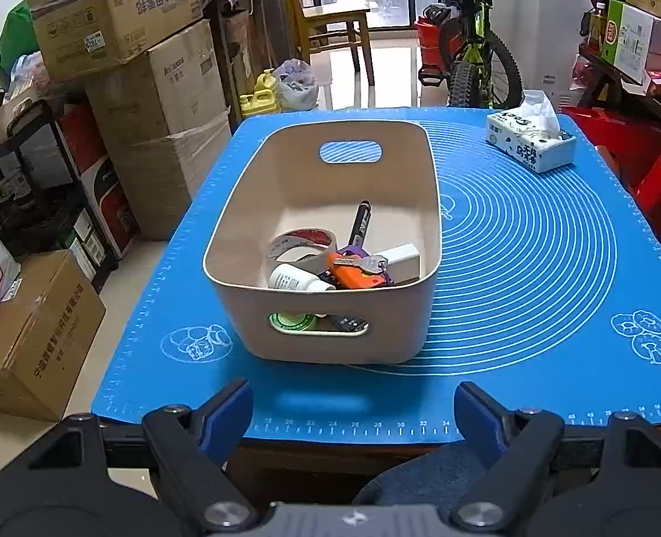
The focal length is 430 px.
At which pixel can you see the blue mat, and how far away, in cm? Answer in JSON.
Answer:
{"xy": [529, 266], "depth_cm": 47.3}

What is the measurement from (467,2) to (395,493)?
1163 millimetres

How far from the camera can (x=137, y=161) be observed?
1173 mm

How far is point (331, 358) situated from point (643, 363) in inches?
12.75

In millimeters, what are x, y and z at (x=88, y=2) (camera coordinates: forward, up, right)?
(746, 621, -571)

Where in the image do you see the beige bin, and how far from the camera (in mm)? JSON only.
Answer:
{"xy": [321, 231], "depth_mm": 517}

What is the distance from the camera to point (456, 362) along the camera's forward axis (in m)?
0.393

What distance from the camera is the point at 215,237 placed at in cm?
38.5

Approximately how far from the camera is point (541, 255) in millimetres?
483

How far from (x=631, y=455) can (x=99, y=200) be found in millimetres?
1398

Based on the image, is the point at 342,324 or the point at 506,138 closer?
the point at 342,324

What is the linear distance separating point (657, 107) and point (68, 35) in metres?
1.487

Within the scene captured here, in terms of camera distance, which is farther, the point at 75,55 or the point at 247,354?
the point at 75,55

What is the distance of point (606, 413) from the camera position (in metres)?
0.324

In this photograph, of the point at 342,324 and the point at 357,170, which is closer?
the point at 342,324

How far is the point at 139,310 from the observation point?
1.627ft

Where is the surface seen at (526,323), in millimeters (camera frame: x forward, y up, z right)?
(414, -56, 203)

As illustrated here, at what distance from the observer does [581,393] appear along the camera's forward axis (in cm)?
34.4

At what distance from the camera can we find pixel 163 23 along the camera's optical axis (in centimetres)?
97.1
